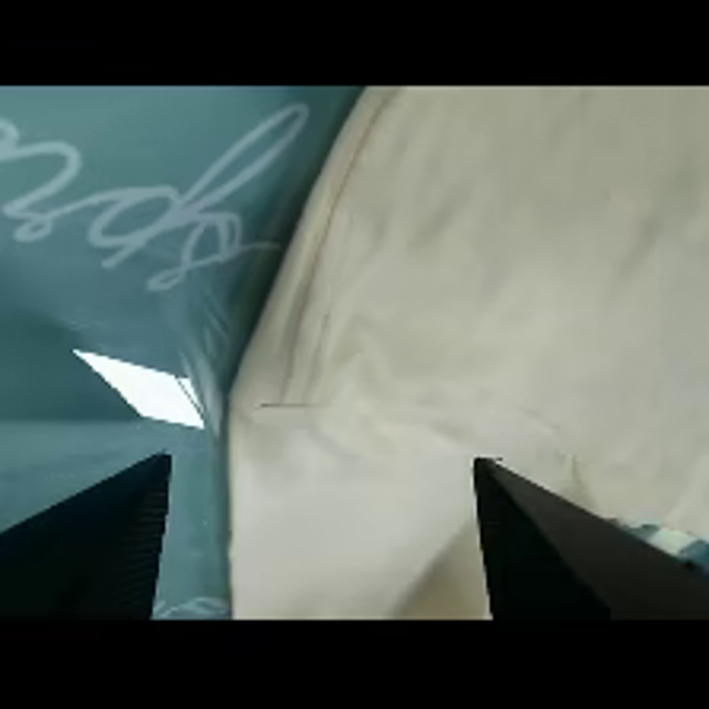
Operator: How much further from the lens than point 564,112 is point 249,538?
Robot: Relative to the camera, point 249,538 is deeper than point 564,112 by 1.6 in.
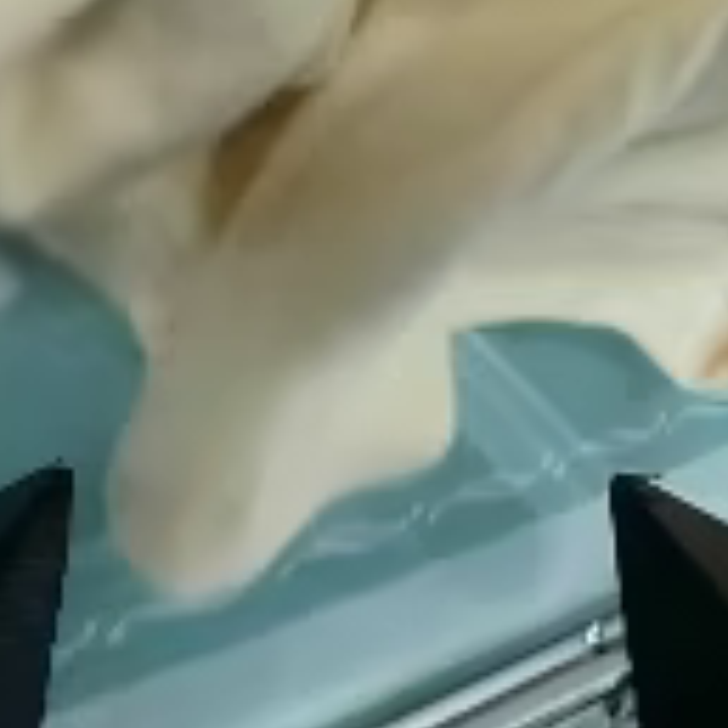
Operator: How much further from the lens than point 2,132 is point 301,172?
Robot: Relative to the camera, point 301,172 is deeper than point 2,132 by 1.7 in.
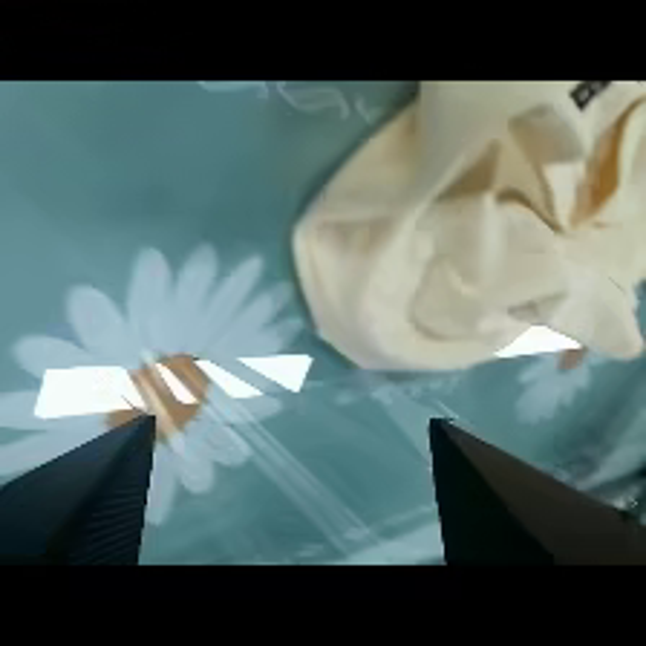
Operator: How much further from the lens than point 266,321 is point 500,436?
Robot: Relative to the camera, point 500,436 is deeper than point 266,321 by 6.8 in.
